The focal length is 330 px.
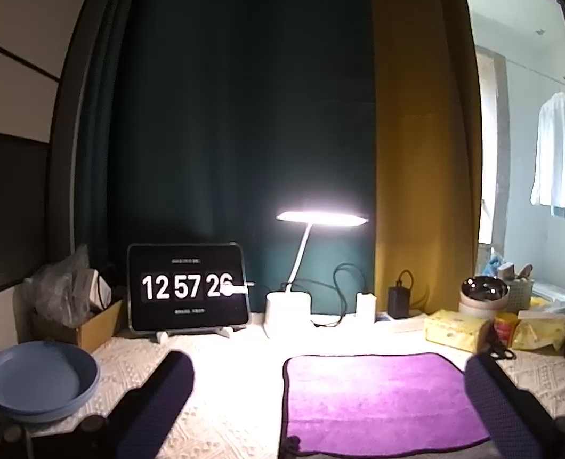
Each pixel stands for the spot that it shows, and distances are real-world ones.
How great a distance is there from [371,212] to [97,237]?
0.617m

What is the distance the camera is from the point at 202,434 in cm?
31.9

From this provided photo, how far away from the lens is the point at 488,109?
2.106m

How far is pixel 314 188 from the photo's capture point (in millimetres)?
687

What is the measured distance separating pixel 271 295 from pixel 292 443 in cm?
38.6

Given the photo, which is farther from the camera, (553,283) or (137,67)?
(553,283)

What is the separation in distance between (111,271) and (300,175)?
18.63 inches

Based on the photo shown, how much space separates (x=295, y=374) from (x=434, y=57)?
715mm

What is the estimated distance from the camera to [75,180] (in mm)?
589

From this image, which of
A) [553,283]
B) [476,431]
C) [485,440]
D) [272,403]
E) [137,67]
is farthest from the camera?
[553,283]

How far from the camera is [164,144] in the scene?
66.4 cm

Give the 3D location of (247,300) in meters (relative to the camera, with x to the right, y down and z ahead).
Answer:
(-0.076, 0.147, 0.668)

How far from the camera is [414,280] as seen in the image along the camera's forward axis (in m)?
0.718

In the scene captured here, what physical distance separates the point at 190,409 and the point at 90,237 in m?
0.456

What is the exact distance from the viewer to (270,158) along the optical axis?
683mm

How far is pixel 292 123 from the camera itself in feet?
2.193

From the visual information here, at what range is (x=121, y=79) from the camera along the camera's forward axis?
2.058 ft

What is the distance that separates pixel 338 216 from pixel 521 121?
8.184 ft

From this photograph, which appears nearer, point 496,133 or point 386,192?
point 386,192

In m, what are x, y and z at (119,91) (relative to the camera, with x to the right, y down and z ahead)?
(-0.378, -0.318, 0.632)

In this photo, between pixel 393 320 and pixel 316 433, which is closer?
pixel 316 433

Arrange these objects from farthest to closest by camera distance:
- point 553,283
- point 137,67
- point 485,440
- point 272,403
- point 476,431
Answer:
point 553,283 → point 137,67 → point 272,403 → point 476,431 → point 485,440

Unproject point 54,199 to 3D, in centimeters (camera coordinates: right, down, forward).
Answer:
(-48.3, -7.6, 56.2)
